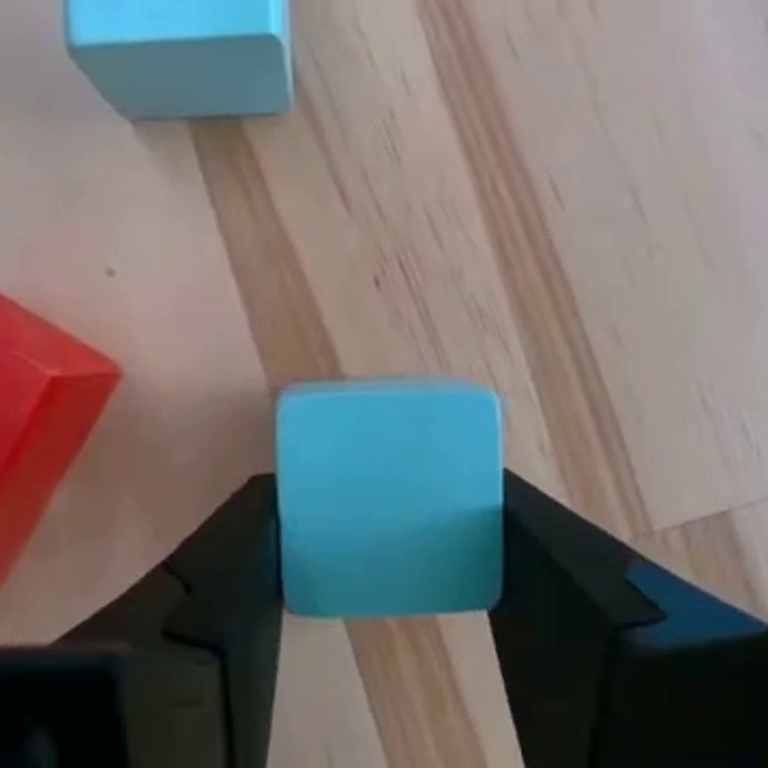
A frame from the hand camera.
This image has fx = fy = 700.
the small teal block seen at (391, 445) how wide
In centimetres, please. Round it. Somewhere near 3 cm.
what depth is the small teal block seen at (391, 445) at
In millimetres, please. It's 92 mm away.
